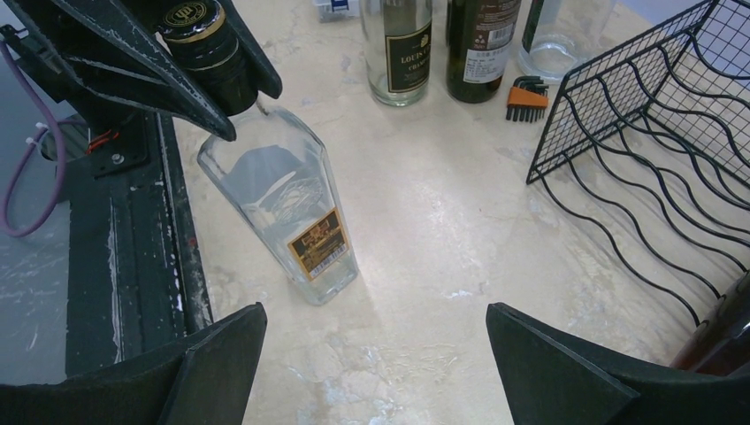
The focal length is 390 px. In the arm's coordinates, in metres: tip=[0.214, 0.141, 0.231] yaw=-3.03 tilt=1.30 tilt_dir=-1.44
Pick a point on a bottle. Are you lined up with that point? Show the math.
Bottle: pixel (483, 18)
Where the gripper would land if lowered straight down: (394, 394)
Offset right in the image ≈ 0.109 m
Offset up in the image ≈ 0.345 m
Image right, in the arm's axes = (cos(yaw), sin(yaw)) = (cos(-3.03), sin(-3.03)) = (-0.994, -0.111)
Image up, in the arm's axes = (-sin(yaw), cos(yaw)) = (0.111, -0.994)
Move = offset right × image right + offset up × image up = 0.109 × (-0.994, -0.111) + 0.345 × (0.111, -0.994) = (-0.070, -0.355) m
Goal = tip + move = (0.214, 0.141) + (-0.070, -0.355) = (0.144, -0.214) m
Length of the move = √((-0.070)² + (-0.355)²) = 0.362 m
Lined up (within 0.02 m)? 0.362 ≥ 0.02, so no
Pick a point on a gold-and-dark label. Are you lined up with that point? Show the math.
Gold-and-dark label: pixel (407, 48)
Where the gripper would land if lowered straight down: (394, 394)
Offset right in the image ≈ 0.029 m
Offset up in the image ≈ 0.347 m
Image right, in the arm's axes = (cos(yaw), sin(yaw)) = (cos(-3.03), sin(-3.03)) = (-0.994, -0.111)
Image up, in the arm's axes = (-sin(yaw), cos(yaw)) = (0.111, -0.994)
Move = offset right × image right + offset up × image up = 0.029 × (-0.994, -0.111) + 0.347 × (0.111, -0.994) = (0.010, -0.348) m
Goal = tip + move = (0.214, 0.141) + (0.010, -0.348) = (0.224, -0.207) m
Length of the move = √(0.010² + (-0.348)²) = 0.348 m
Lined up (within 0.02 m)? 0.348 ≥ 0.02, so no
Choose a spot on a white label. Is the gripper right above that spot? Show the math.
White label: pixel (483, 70)
Where the gripper would land if lowered straight down: (394, 394)
Offset right in the image ≈ 0.120 m
Offset up in the image ≈ 0.346 m
Image right, in the arm's axes = (cos(yaw), sin(yaw)) = (cos(-3.03), sin(-3.03)) = (-0.994, -0.111)
Image up, in the arm's axes = (-sin(yaw), cos(yaw)) = (0.111, -0.994)
Move = offset right × image right + offset up × image up = 0.120 × (-0.994, -0.111) + 0.346 × (0.111, -0.994) = (-0.081, -0.357) m
Goal = tip + move = (0.214, 0.141) + (-0.081, -0.357) = (0.133, -0.216) m
Length of the move = √((-0.081)² + (-0.357)²) = 0.366 m
Lined up (within 0.02 m)? 0.366 ≥ 0.02, so no
